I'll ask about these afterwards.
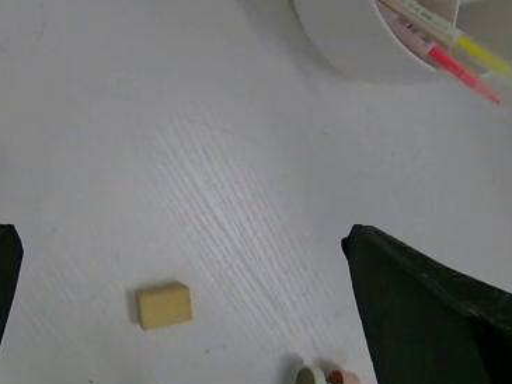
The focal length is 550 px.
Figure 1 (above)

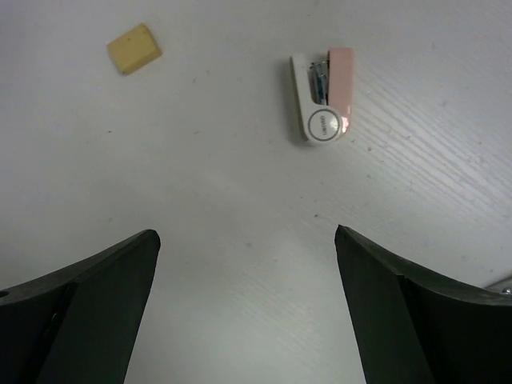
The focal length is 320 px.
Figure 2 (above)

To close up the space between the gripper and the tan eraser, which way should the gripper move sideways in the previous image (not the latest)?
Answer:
Left
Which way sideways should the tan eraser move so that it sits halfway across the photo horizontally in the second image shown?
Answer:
Right
